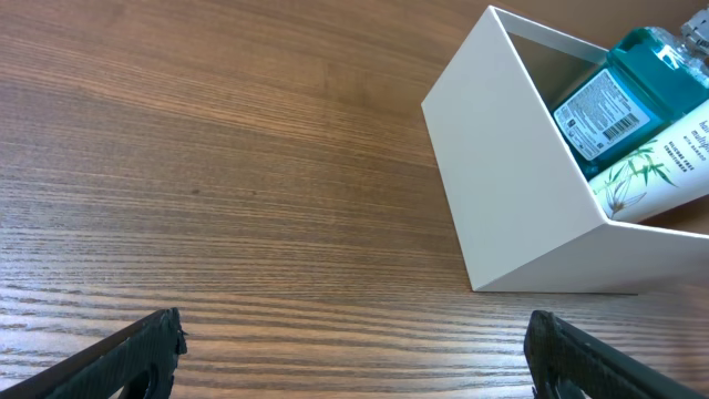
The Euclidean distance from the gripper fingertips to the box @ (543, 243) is 14.5 cm.
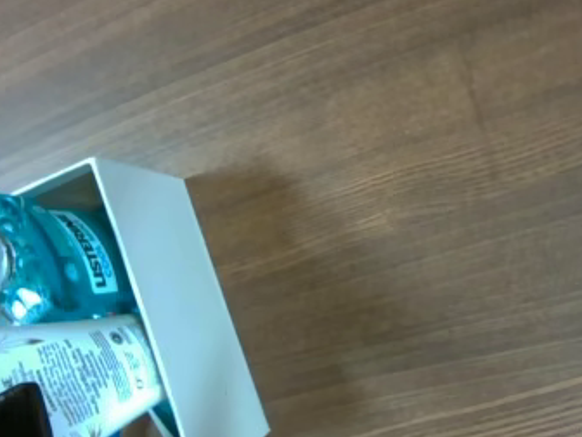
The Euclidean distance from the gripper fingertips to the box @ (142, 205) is 26.2 cm.
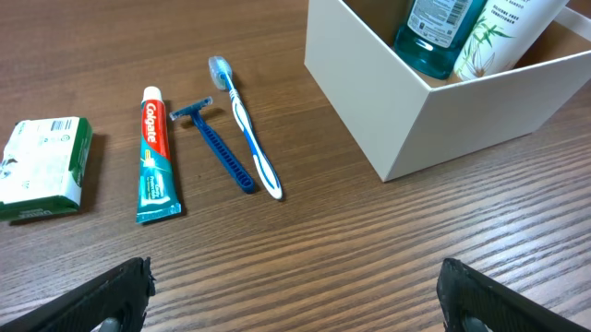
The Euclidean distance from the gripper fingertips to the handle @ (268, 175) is 16.0 cm.
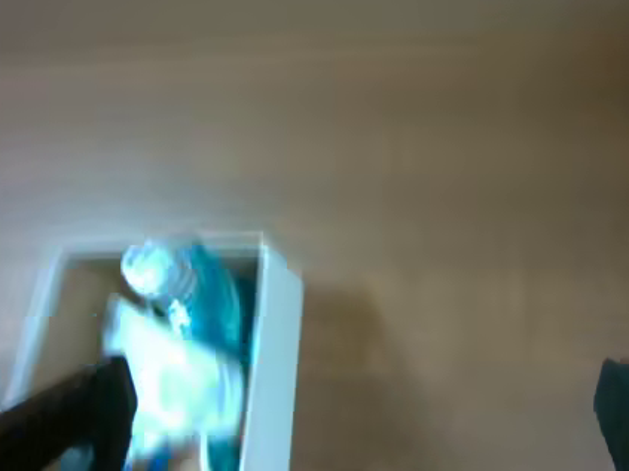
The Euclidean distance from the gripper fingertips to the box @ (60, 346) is 40.5 cm.
